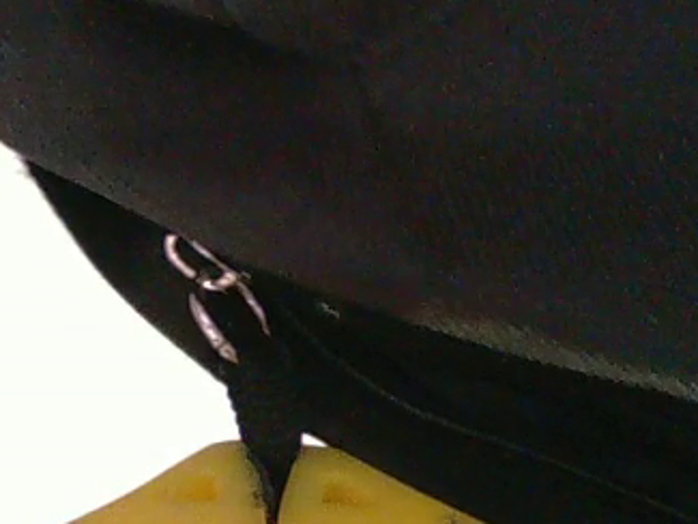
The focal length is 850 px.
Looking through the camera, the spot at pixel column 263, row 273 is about 10 centimeters away.
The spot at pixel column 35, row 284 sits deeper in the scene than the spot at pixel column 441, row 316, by 12 centimeters.
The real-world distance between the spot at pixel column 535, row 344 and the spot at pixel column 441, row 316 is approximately 1 centimeter.
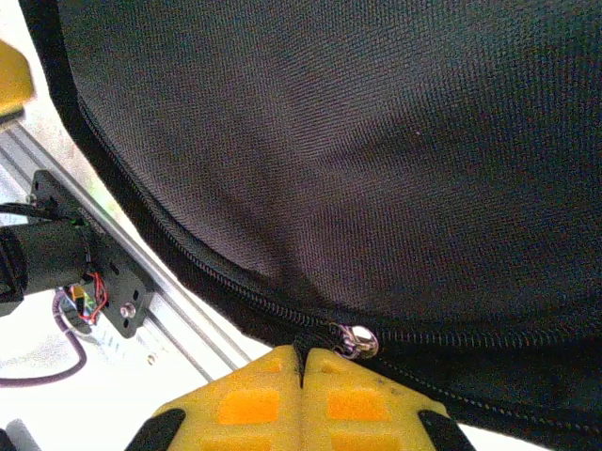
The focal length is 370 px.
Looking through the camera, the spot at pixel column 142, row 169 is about 14 centimeters away.
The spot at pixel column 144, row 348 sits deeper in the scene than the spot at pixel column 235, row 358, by 6 centimeters.
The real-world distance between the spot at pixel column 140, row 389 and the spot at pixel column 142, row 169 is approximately 30 centimeters.
